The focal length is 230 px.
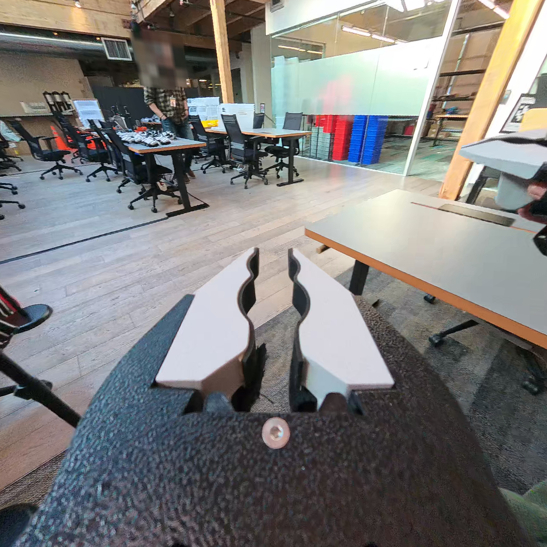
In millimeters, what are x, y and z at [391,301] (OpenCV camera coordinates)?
(820, 193, 1593)

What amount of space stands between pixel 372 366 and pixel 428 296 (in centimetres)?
182.2

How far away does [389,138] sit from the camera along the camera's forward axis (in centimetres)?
482.1

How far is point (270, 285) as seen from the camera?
175.1cm

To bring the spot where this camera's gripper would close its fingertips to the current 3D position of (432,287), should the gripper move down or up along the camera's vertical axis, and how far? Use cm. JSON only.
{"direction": "down", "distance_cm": 5.3}

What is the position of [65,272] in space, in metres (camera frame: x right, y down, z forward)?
(-1.767, -0.011, 1.954)

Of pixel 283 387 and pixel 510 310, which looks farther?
pixel 283 387

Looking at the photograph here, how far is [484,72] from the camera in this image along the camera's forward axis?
377.1 cm

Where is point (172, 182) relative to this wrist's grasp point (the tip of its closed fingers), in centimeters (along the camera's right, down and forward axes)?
(-177.1, -157.6, 387.2)

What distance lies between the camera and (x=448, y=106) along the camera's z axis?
15.684ft

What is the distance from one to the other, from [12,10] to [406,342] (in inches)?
348.84

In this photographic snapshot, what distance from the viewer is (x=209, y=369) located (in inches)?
2.62

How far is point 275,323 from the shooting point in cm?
144.7

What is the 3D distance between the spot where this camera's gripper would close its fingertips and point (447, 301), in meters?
0.640

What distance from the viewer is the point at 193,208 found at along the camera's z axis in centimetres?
305.3

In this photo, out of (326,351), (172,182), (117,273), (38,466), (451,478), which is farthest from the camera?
(172,182)

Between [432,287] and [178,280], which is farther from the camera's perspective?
[178,280]

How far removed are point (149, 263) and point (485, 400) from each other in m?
2.389

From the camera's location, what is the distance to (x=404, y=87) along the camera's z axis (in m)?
3.777

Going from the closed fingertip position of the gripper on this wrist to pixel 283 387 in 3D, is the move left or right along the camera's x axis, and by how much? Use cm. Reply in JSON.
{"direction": "right", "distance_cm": 4.8}

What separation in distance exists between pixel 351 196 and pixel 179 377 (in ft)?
12.113

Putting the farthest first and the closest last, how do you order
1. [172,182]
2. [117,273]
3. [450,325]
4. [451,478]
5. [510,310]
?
1. [172,182]
2. [117,273]
3. [450,325]
4. [510,310]
5. [451,478]

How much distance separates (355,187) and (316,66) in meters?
3.049

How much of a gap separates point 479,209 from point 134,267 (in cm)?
234.8

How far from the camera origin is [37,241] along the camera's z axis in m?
2.439

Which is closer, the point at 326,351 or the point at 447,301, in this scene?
the point at 326,351

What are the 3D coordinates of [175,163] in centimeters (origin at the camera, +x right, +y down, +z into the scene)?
(-113.5, -128.1, 266.3)
